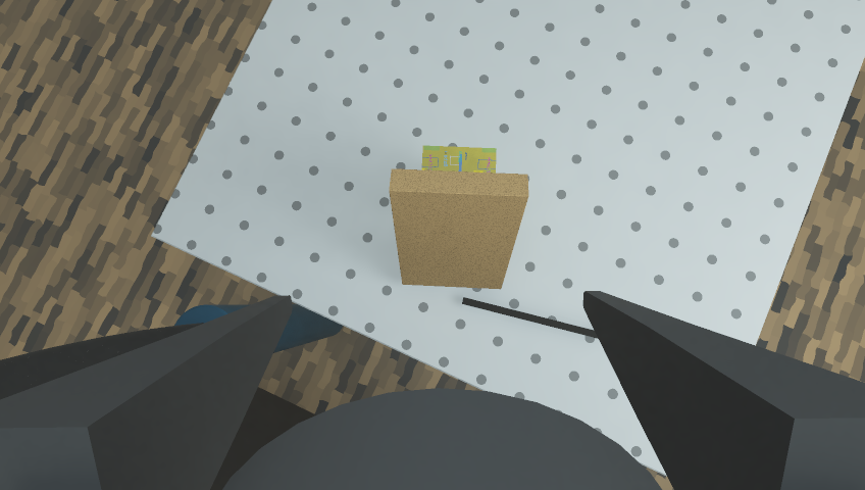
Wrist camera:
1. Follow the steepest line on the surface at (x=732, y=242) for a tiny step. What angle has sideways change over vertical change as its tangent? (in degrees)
90
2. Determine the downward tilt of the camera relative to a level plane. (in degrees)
83
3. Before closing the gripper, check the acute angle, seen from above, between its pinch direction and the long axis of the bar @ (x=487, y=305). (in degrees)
15
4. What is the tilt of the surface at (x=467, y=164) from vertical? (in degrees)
90
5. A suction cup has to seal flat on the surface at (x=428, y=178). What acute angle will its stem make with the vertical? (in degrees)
22
